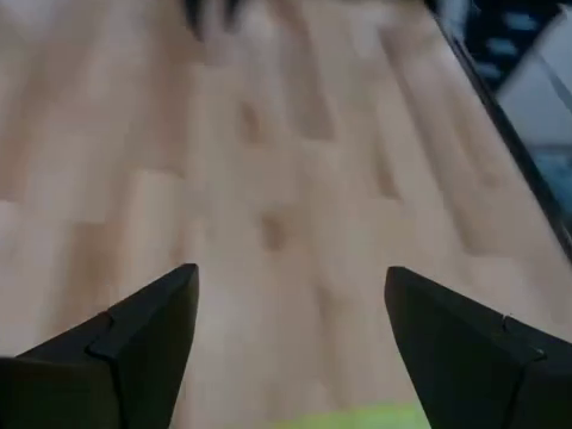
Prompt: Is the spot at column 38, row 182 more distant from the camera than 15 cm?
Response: Yep

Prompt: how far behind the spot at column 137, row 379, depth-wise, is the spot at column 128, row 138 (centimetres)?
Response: Approx. 25.2 cm

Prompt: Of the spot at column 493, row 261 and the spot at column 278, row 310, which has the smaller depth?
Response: The spot at column 278, row 310

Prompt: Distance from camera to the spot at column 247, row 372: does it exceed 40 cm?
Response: Nope

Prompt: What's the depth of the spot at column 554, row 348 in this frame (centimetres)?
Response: Approx. 6.6 cm

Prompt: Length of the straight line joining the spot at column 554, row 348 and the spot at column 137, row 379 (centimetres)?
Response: Approx. 7.0 cm

